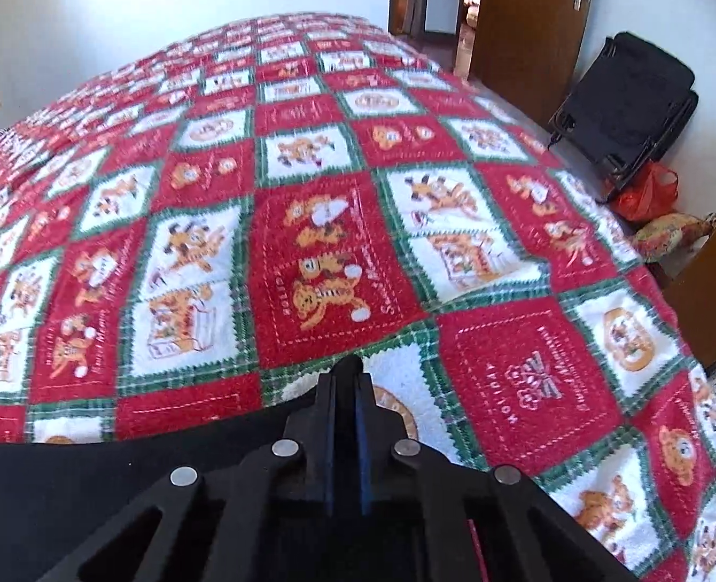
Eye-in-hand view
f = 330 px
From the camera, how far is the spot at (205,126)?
~319 mm
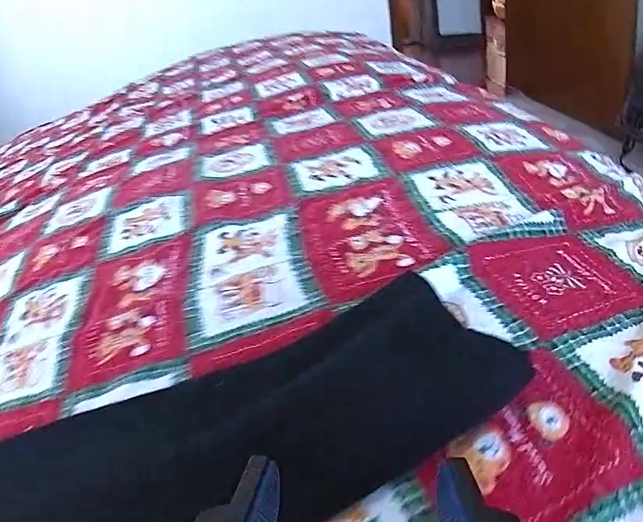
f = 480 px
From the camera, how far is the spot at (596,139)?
~1951 mm
